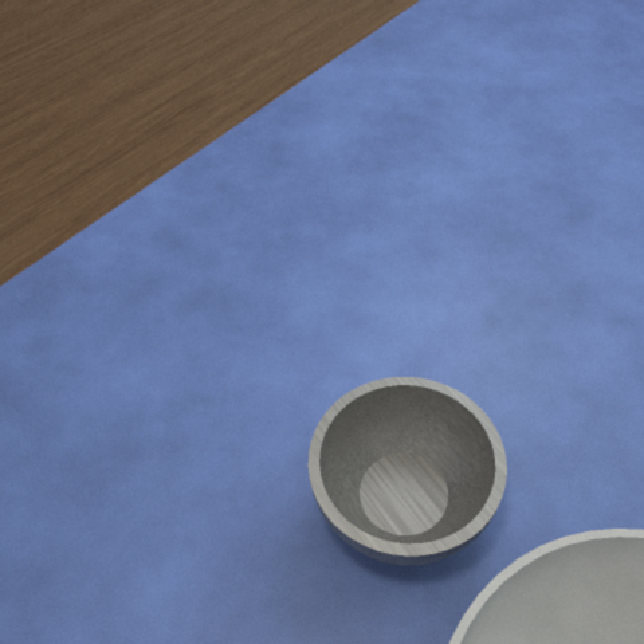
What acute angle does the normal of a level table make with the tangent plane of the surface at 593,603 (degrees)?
About 45°
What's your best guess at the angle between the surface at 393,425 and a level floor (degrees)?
About 52°
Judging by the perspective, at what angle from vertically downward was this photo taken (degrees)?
About 40°
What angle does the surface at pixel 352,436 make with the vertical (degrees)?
About 30°
